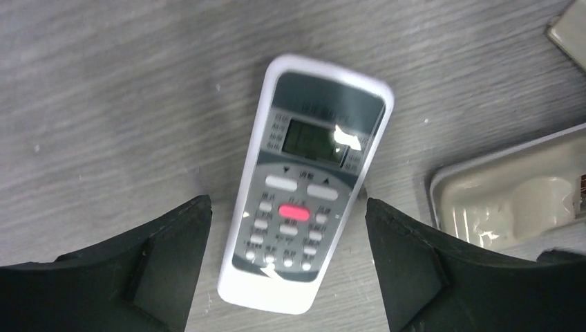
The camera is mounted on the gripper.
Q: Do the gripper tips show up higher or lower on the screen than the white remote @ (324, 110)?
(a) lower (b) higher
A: a
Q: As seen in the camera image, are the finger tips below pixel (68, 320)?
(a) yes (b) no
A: b
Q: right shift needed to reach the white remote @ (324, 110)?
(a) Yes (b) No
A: a
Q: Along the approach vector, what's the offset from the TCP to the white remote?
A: 1.2 cm
